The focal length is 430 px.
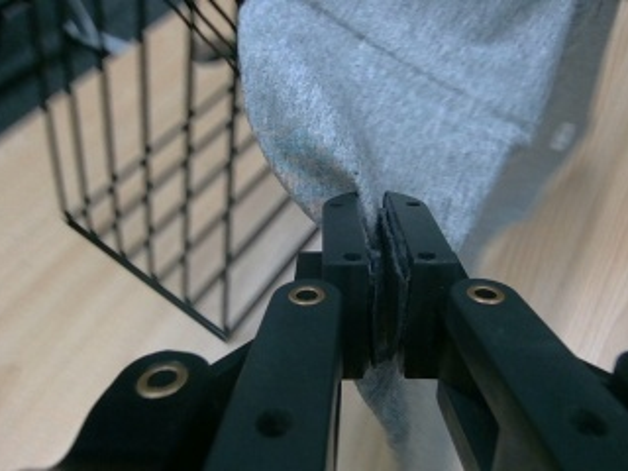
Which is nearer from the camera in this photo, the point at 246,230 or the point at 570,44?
the point at 570,44

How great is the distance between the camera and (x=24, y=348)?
10.51 inches

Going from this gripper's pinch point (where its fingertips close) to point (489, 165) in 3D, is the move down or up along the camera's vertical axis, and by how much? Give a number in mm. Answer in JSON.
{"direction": "up", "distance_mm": 26}

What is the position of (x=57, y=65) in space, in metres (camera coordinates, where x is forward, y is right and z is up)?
(1.543, -0.893, 0.595)

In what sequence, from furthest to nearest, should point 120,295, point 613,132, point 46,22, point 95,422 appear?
point 46,22, point 613,132, point 120,295, point 95,422

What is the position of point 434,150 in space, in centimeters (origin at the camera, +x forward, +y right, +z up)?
(14.2, 4.1, 2.9)

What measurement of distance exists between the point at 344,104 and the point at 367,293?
0.249 ft

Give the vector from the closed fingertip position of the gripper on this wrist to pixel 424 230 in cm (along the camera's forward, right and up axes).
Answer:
(-1.7, 0.8, 0.3)

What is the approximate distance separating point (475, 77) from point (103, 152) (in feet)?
1.010

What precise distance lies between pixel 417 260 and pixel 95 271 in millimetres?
269

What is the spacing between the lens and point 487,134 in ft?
0.497

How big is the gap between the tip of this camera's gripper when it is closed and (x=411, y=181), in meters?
0.034

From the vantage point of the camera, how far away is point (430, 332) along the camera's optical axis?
0.276 ft

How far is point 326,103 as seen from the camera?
0.414ft

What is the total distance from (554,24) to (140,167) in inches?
11.65

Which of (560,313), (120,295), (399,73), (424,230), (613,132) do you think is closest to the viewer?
(424,230)

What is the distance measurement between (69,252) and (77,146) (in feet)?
0.363

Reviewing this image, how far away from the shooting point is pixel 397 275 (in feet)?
0.285

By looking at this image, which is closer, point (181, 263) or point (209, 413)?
point (209, 413)

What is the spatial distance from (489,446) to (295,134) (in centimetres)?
9.5

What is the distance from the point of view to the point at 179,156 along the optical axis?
0.347 meters

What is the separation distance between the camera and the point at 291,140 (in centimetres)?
13.0

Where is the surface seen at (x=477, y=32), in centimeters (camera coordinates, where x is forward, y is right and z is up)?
(16.7, 6.6, 8.2)

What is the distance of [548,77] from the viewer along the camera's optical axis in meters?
0.166

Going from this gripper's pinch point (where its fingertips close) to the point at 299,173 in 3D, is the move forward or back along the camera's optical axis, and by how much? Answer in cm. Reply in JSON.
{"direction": "forward", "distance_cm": 2.4}

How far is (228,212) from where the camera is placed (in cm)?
30.1

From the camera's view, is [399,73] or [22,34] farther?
[22,34]
